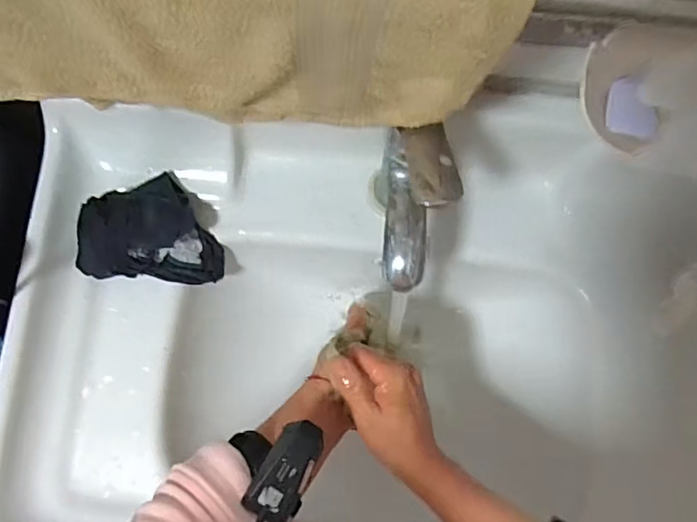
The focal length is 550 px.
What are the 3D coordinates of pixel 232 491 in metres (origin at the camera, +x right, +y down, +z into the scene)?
(-0.080, 0.158, 0.358)

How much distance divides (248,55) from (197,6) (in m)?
0.04

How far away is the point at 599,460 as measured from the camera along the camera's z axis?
537 mm

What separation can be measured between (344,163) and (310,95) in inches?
8.86

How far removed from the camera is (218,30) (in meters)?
0.31

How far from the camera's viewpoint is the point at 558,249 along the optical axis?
0.58 metres

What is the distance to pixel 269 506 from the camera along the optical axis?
1.137ft

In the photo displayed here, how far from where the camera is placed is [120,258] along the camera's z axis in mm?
518

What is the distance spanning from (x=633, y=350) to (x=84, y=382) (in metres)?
0.55

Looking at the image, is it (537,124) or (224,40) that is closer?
(224,40)

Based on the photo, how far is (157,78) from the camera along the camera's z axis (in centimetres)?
34.6

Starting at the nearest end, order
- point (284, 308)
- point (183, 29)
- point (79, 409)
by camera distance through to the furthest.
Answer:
point (183, 29)
point (79, 409)
point (284, 308)

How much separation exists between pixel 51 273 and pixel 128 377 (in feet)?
0.42

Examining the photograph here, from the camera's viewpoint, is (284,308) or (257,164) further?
(284,308)

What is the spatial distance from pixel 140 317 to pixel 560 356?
43.8cm

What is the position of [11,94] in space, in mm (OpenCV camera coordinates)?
(-237, -116, 379)

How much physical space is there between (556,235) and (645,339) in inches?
5.13

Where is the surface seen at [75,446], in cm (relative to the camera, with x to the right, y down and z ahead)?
(-27.4, 18.6, 51.7)

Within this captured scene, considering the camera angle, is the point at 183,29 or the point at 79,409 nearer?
the point at 183,29

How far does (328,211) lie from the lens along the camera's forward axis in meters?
0.60

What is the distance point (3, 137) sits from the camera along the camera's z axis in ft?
1.71

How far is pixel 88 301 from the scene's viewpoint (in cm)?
54.2

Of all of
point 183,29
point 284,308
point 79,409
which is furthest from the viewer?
point 284,308
